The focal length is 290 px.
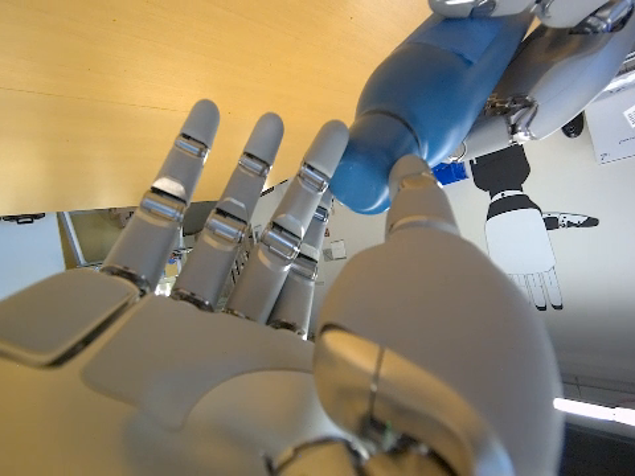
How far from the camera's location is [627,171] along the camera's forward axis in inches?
153.05

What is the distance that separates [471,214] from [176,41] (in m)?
5.07

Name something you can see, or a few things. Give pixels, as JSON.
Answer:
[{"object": "cap", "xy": [368, 177]}, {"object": "bottle", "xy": [442, 73]}]

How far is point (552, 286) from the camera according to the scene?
171.29 inches

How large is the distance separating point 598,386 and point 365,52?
530.0 cm

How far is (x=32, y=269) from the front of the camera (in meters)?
3.90

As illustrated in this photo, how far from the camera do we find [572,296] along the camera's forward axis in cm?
422.3

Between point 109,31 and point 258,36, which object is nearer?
point 109,31

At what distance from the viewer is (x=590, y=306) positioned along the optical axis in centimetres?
413.9

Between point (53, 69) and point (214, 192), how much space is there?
120.8 cm

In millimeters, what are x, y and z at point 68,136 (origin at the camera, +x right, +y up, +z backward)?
(-624, 234, -672)

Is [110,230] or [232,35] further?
[110,230]

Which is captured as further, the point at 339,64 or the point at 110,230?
the point at 110,230

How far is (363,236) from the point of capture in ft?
17.91

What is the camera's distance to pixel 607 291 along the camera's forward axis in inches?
159.58

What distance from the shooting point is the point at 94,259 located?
4.48 meters

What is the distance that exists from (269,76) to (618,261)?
5.02m

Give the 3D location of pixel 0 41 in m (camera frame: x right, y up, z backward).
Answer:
(-0.464, 0.266, -0.385)
